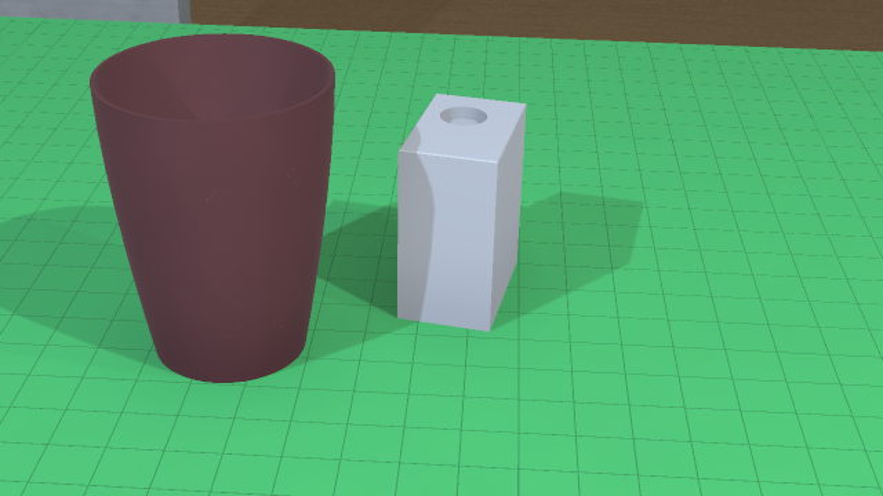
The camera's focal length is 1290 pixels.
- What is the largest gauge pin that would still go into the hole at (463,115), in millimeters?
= 20
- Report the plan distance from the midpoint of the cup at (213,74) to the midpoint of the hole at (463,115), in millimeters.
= 108
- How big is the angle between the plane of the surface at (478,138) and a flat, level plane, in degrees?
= 0
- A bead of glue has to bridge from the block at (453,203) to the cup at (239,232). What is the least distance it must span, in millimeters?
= 28
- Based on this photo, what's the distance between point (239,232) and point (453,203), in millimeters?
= 95
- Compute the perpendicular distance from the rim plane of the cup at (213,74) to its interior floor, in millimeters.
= 113
